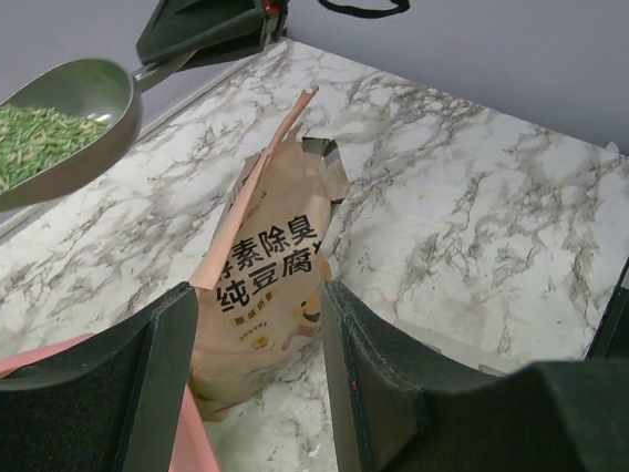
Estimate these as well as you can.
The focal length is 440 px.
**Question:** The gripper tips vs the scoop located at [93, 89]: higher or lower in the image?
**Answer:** Lower

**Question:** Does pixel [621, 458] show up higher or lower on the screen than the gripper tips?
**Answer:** Lower

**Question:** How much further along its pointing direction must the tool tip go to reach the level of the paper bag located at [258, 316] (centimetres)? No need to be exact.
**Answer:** 11 cm

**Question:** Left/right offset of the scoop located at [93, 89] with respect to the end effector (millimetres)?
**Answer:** Left: 111 mm

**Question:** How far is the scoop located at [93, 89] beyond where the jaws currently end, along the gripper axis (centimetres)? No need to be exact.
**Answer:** 17 cm

